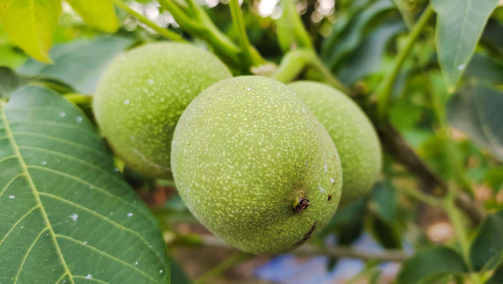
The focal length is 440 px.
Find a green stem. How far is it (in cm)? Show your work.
Location: (399, 62)
Endpoints: (378, 115), (429, 4)
Apparent size = √((429 - 378)² + (115 - 4)²) = 122 px
Real size ≈ 4.2 cm
Depth = focal length · real size / apparent size = 440 · 4.2 / 122 = 15.1 cm
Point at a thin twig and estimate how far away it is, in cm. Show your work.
Location: (327, 252)
Endpoints: (202, 241), (407, 256)
Apparent size = √((407 - 202)² + (256 - 241)²) = 206 px
Real size ≈ 10.2 cm
Depth = focal length · real size / apparent size = 440 · 10.2 / 206 = 21.8 cm
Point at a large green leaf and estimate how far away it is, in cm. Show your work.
Location: (79, 61)
Endpoints: (19, 72), (131, 43)
Apparent size = √((131 - 19)² + (72 - 43)²) = 116 px
Real size ≈ 4.6 cm
Depth = focal length · real size / apparent size = 440 · 4.6 / 116 = 17.4 cm
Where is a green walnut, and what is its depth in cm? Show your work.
Location: (255, 165)
Endpoints: (203, 92), (308, 237)
Apparent size = √((308 - 203)² + (237 - 92)²) = 179 px
Real size ≈ 4.1 cm
Depth = focal length · real size / apparent size = 440 · 4.1 / 179 = 10.1 cm
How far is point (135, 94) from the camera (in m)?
0.12
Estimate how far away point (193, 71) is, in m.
0.12
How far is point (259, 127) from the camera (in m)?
0.10
